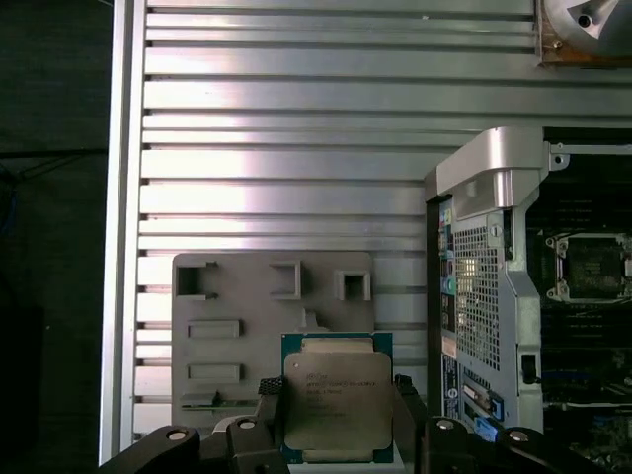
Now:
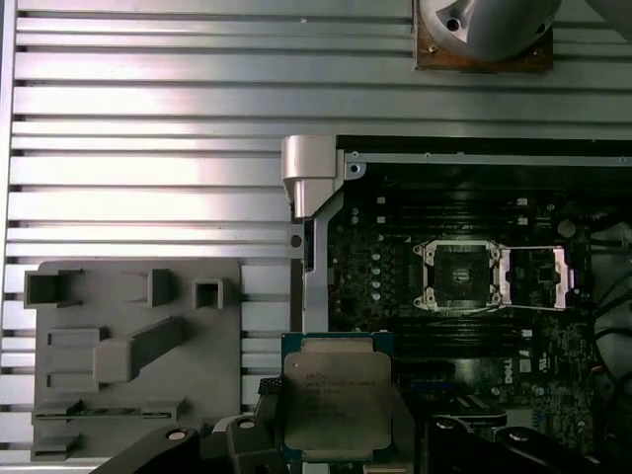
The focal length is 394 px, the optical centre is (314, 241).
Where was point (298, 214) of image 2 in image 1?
[500, 204]
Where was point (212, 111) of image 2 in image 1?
[341, 105]
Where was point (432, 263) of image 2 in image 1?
[564, 255]
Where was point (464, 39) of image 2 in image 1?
[596, 36]
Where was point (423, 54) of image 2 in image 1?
[547, 51]
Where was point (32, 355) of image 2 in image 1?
[167, 346]
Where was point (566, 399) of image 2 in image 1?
out of view
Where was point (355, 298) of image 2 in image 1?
hidden
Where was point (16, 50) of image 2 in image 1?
[145, 46]
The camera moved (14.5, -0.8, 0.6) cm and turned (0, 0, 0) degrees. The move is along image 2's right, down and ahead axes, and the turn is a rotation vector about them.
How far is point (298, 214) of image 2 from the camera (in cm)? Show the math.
Match in image 1: (500, 204)
Lens distortion: small
Without the rotation = (500, 204) rotated by (0, 0, 0) degrees = (500, 204)
Parallax in x = 500 - 298 = 202 px
Pixels from centre = 500 - 314 = 186 px
Depth = (focal length * move right - pixels from centre * move ahead) / parallax = (394 * 14.5 - 186 * 0.6) / 202 = (5713 - 111.6) / 202 = 5601.4 / 202 = 27.7 cm
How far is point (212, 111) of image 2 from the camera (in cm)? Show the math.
Match in image 1: (341, 105)
Lens distortion: small
Without the rotation = (341, 105) rotated by (0, 0, 0) degrees = (341, 105)
Parallax in x = 341 - 212 = 129 px
Pixels from centre = 341 - 314 = 27 px
Depth = (focal length * move right - pixels from centre * move ahead) / parallax = (394 * 14.5 - 27 * 0.6) / 129 = (5713 - 16.2) / 129 = 5696.8 / 129 = 44.2 cm
